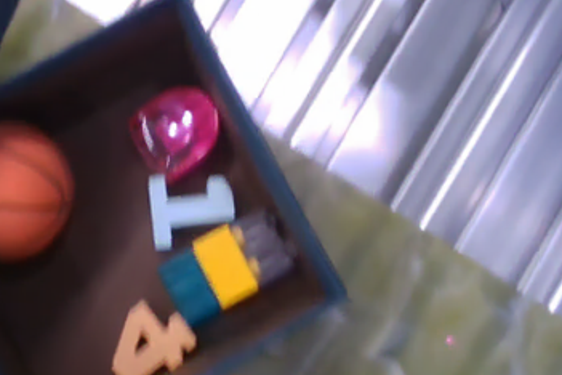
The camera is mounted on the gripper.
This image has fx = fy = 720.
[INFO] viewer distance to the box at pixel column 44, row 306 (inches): 14.2
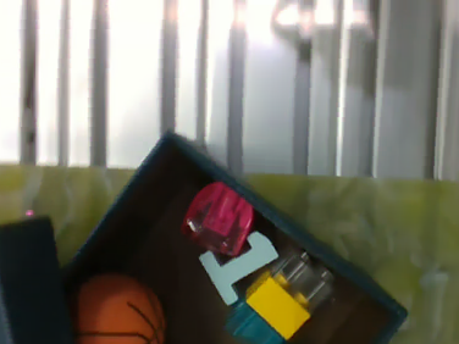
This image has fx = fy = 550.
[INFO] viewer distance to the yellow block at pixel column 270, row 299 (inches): 11.6
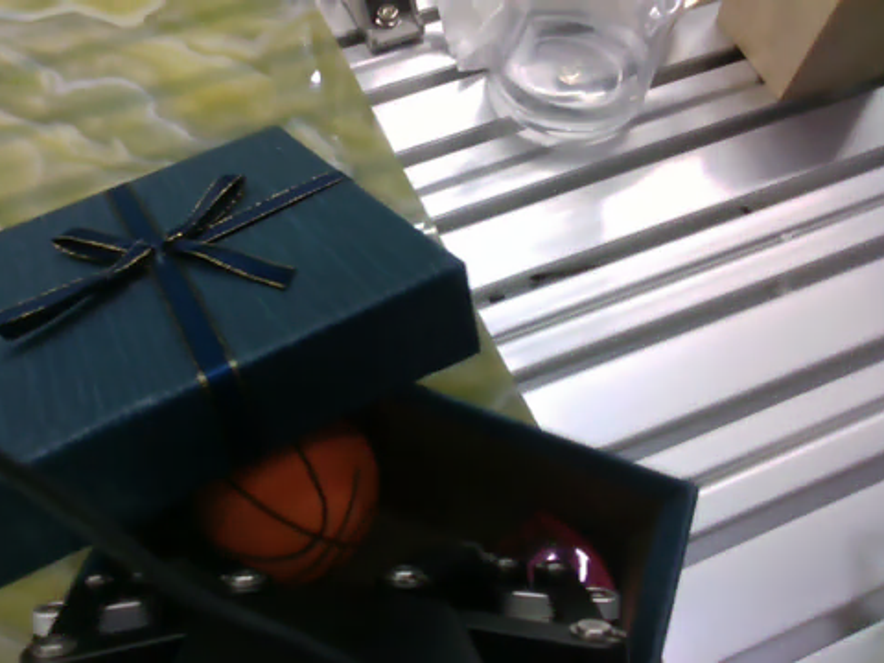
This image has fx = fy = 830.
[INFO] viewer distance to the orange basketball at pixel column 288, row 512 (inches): 9.5
